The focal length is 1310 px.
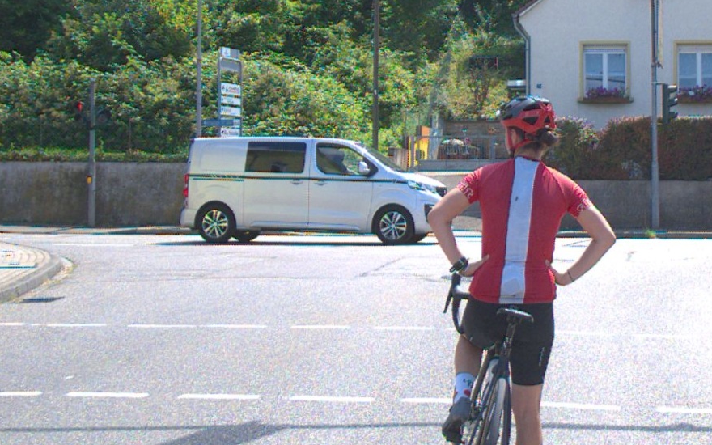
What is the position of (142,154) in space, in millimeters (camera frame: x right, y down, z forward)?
(-5171, -1611, 32680)

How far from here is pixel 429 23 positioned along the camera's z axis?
185ft

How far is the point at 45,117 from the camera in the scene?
34929 mm

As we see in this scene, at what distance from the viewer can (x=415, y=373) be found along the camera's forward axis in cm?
905

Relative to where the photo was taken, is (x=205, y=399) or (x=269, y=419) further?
(x=205, y=399)

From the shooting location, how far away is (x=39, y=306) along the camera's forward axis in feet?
45.7

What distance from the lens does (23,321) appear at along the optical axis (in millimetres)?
12542

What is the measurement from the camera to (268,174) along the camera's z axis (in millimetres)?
23901

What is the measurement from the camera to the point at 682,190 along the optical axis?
2960 centimetres

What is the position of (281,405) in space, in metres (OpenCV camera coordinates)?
(-0.44, 1.06, 8.10)

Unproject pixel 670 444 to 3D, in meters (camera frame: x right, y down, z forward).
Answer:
(1.63, 1.11, 6.75)

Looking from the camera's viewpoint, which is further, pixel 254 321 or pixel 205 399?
pixel 254 321

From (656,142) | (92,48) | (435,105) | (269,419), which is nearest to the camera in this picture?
(269,419)

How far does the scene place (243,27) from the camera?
148 feet

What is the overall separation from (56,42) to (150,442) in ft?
101

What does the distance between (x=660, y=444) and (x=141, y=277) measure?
11.1 meters

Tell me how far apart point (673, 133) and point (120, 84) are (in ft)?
47.6

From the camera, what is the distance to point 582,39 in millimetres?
35103

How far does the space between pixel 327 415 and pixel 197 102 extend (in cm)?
2788

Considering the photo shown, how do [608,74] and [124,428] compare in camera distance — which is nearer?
[124,428]

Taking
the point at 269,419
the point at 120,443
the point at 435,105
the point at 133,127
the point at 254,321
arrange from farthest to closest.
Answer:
the point at 435,105, the point at 133,127, the point at 254,321, the point at 269,419, the point at 120,443

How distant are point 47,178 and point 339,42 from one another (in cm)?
1931

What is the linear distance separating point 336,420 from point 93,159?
2570cm
